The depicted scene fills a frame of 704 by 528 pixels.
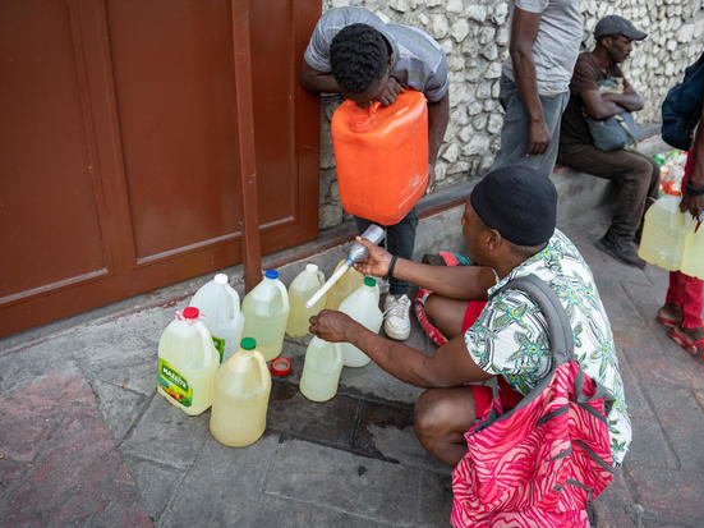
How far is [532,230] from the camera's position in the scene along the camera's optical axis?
169 cm

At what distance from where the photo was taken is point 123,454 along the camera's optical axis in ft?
6.80

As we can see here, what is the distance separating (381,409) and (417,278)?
0.63m

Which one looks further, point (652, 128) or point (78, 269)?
point (652, 128)

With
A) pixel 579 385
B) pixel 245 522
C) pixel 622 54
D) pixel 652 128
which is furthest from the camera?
pixel 652 128

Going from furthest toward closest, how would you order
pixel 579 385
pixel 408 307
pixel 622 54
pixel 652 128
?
pixel 652 128
pixel 622 54
pixel 408 307
pixel 579 385

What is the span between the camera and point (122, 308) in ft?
8.38

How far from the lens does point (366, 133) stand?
2191 millimetres

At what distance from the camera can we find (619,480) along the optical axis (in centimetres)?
228

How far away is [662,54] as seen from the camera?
245 inches

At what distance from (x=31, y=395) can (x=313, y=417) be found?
1.17 metres

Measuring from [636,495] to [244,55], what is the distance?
2.46 m

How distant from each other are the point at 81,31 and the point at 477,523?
224 centimetres

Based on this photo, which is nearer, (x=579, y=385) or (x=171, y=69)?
(x=579, y=385)

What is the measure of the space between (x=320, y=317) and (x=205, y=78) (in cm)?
124

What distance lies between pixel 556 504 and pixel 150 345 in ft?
6.17

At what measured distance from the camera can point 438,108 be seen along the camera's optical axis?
8.48ft

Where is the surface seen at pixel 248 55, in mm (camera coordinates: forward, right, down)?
(2294, -441, -887)

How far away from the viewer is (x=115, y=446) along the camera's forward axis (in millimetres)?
2099

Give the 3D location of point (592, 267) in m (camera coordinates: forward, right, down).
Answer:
(4.27, 1.91, 0.03)

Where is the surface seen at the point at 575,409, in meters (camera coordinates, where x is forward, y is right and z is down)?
(1.62, 0.67, 0.44)

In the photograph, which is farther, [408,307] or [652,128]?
[652,128]

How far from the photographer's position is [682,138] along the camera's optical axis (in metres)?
3.15
